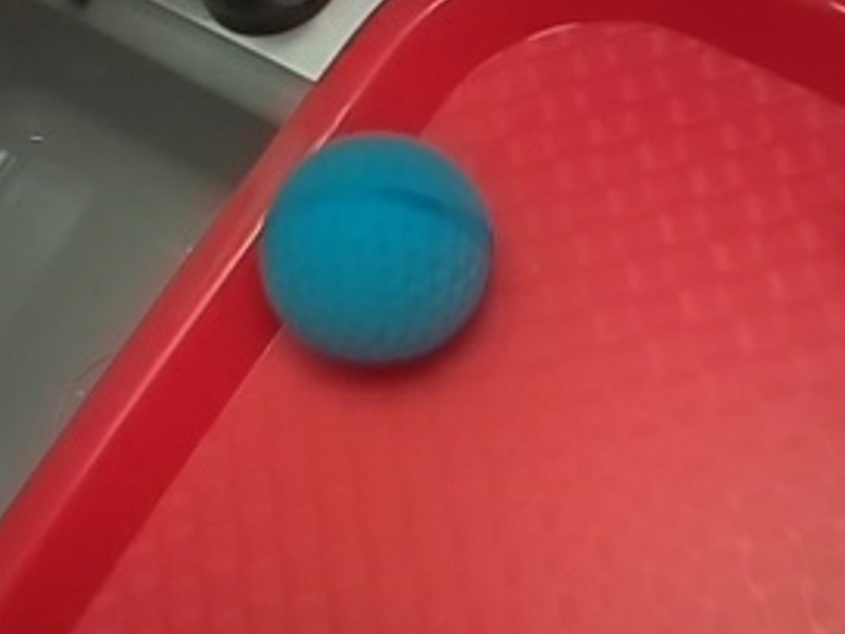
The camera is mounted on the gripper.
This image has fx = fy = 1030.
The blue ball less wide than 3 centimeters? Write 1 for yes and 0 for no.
0
